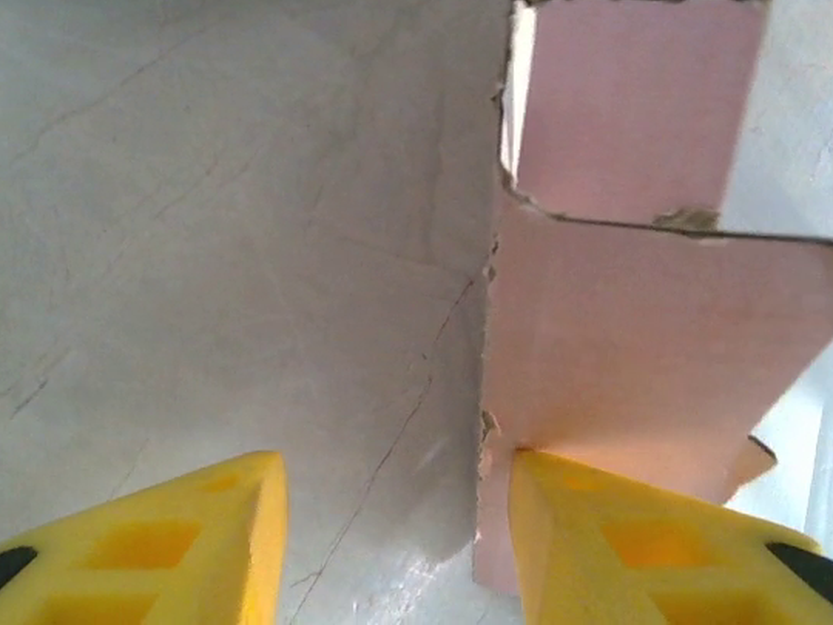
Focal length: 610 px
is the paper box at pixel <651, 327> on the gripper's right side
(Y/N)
Y
